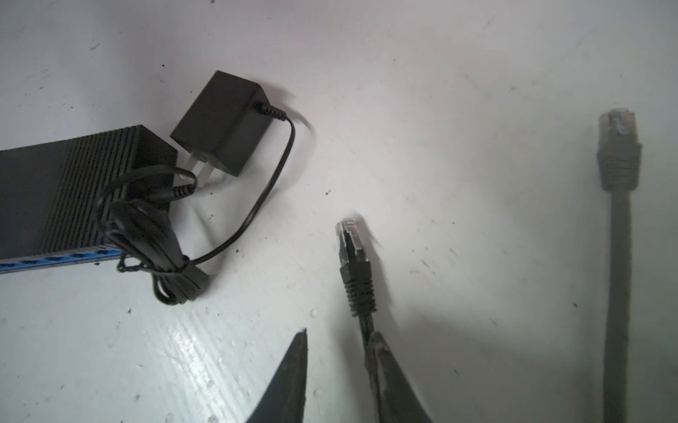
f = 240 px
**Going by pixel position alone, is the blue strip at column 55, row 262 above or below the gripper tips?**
above

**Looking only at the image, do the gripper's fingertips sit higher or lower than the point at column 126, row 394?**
higher

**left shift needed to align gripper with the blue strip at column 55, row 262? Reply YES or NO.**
YES

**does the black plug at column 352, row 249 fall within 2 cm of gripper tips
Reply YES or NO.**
NO

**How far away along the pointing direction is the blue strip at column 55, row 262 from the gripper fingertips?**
~4.7 cm

